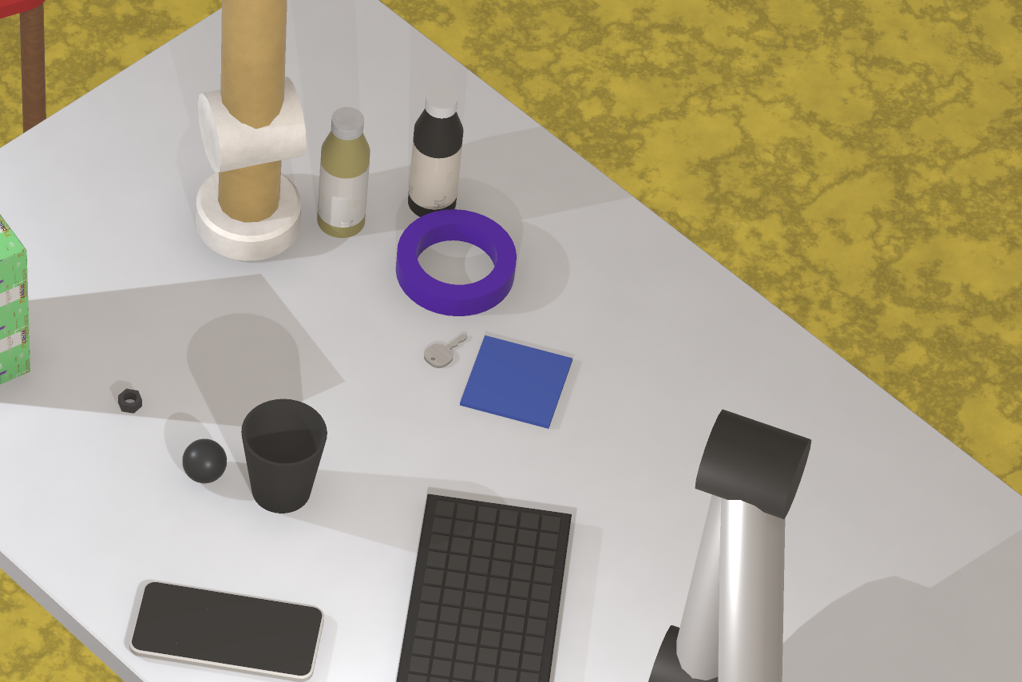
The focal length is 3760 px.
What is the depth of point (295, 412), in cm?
332.1
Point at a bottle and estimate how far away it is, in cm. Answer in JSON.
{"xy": [436, 153], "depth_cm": 350.5}
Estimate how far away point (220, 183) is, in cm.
349.5
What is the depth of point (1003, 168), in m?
4.890
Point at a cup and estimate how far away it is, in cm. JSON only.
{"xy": [283, 453], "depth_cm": 335.5}
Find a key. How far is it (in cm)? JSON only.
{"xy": [441, 353], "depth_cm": 346.7}
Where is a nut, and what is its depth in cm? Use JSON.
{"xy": [130, 406], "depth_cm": 338.9}
